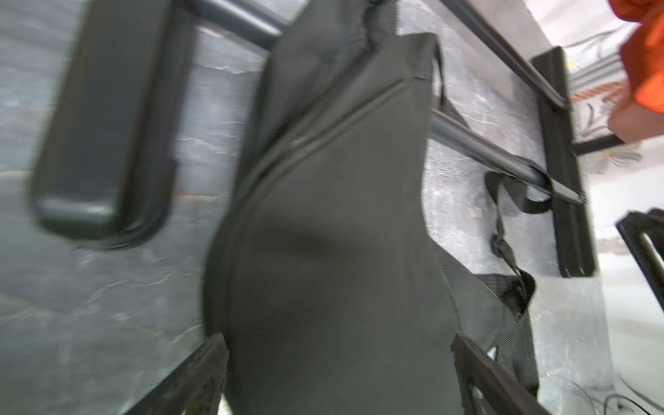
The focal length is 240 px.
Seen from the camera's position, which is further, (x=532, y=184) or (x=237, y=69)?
(x=532, y=184)

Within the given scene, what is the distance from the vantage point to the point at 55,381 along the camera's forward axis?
3.80 inches

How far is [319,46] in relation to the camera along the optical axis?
13.2cm

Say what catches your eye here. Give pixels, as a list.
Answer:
- black bag [326, 256]

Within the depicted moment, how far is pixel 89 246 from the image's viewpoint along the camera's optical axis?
0.347 ft

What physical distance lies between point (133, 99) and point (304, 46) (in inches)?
3.24

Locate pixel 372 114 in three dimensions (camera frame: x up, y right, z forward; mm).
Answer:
(51, 24, 142)

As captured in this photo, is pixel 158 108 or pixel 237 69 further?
pixel 237 69

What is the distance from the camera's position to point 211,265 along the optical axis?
124 mm

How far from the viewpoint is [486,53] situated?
33.1cm

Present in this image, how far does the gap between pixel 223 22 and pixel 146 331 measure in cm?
14.2

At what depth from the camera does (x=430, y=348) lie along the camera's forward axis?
0.587ft

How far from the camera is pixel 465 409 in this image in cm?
8.2

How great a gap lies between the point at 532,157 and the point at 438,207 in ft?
0.884

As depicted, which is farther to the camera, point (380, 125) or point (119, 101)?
point (380, 125)

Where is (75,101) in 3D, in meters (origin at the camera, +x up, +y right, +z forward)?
(0.032, -0.084, 0.082)

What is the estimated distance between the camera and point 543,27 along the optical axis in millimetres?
516

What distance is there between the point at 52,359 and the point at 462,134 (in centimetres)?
29.7
